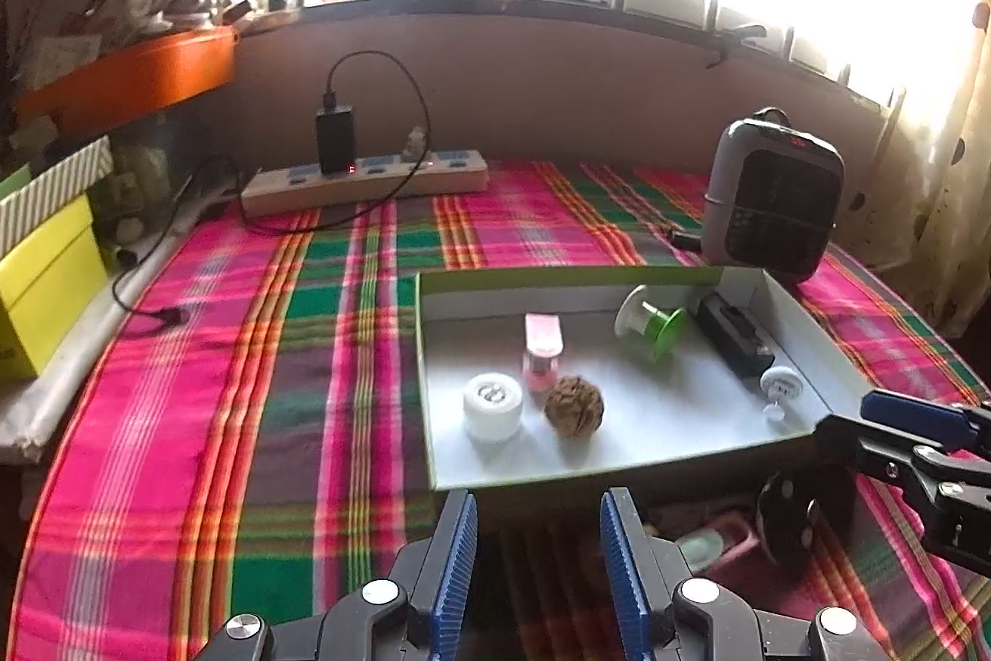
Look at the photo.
Plotting raw top-origin pixel (x, y) centers on a standard y-up chart, which point sits nearer the chart's bottom, the brown wrinkled walnut or the power strip?
Answer: the power strip
Someone ordered these by distance from the lens, farthest first: the power strip, then the brown wrinkled walnut. Is that correct or wrong?
Answer: correct
A curtain drawn across the picture starting from the left side would cover which first, the brown wrinkled walnut or the power strip?
Answer: the power strip
To separate the brown wrinkled walnut from the power strip by inserting the gripper between them, on which side of the brown wrinkled walnut does it enter in the image, right or left?
Answer: left
If the two objects were actually the same size, which would look smaller in the image, the power strip or the brown wrinkled walnut?
Answer: the power strip
If you pan a magnifier downward starting at the photo's top edge, which of the power strip or the brown wrinkled walnut does it pass over first?
Answer: the power strip
